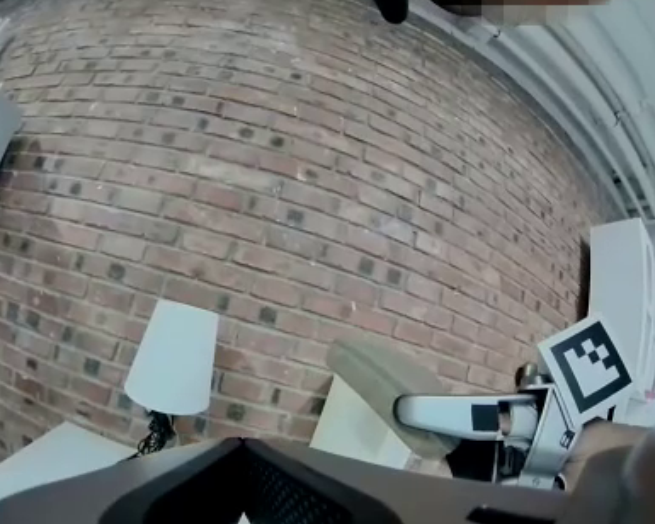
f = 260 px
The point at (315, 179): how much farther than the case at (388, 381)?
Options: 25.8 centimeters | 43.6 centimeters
43.6 centimeters
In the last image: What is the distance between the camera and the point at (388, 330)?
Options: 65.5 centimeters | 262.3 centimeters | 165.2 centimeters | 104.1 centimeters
65.5 centimeters
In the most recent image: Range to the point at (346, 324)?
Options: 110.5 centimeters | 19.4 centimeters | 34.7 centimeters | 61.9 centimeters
61.9 centimeters
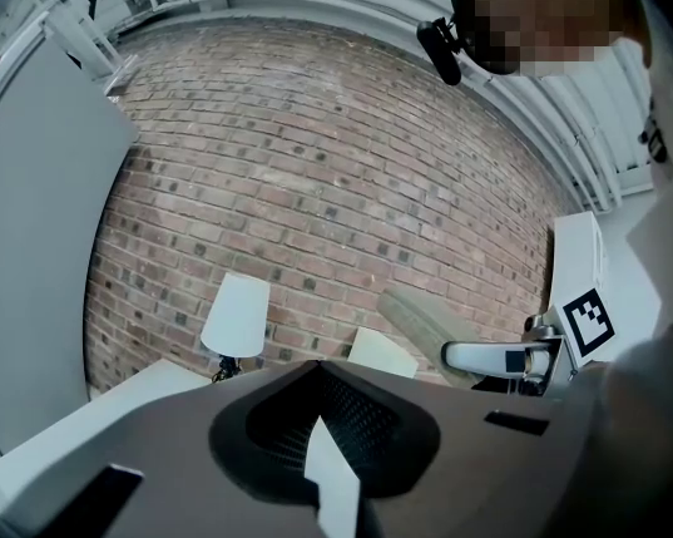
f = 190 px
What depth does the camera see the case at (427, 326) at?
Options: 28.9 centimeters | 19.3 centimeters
19.3 centimeters
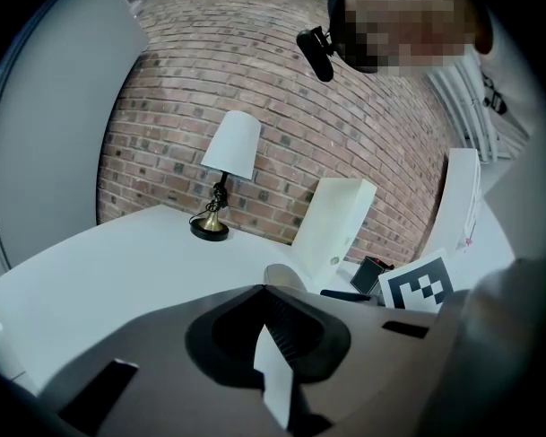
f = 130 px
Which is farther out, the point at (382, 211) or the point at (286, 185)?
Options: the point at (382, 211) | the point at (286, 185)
the point at (382, 211)
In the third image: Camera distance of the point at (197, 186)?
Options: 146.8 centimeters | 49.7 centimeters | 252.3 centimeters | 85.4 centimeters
49.7 centimeters
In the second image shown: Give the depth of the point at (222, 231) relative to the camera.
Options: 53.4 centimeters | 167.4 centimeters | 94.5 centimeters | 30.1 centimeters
53.4 centimeters
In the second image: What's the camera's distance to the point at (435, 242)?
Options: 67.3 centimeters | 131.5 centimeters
67.3 centimeters
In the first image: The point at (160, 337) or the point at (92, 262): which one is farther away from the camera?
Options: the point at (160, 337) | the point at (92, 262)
the point at (92, 262)
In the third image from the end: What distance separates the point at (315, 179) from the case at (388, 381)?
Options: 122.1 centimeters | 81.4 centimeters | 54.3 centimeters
54.3 centimeters
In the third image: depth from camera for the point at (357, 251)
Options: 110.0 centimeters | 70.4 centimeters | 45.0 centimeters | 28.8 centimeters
70.4 centimeters
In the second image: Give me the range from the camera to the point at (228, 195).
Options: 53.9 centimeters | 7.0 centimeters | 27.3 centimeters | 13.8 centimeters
53.9 centimeters
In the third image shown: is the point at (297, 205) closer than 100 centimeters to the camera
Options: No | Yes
Yes
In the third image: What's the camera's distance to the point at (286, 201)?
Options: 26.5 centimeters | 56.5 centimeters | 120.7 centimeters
56.5 centimeters
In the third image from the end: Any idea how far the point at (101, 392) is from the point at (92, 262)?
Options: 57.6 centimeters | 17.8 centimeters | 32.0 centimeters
32.0 centimeters
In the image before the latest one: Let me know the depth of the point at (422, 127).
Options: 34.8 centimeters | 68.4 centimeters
68.4 centimeters
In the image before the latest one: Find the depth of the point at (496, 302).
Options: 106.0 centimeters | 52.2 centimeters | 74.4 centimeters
74.4 centimeters
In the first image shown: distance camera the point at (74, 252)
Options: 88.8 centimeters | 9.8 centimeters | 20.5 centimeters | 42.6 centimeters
42.6 centimeters
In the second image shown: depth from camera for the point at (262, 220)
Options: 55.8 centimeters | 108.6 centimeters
55.8 centimeters
